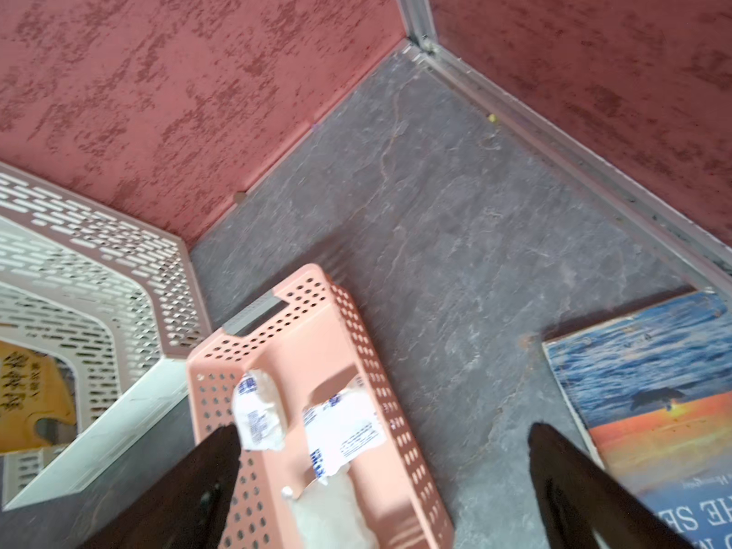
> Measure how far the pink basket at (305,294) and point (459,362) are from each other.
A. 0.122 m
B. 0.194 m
B
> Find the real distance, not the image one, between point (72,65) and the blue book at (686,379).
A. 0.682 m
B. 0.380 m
A
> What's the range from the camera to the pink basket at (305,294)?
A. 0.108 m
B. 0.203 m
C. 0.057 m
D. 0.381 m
D
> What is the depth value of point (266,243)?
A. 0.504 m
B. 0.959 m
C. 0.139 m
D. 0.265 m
A
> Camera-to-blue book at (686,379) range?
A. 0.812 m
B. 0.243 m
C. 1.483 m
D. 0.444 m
B
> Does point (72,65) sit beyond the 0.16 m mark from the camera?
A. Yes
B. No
A
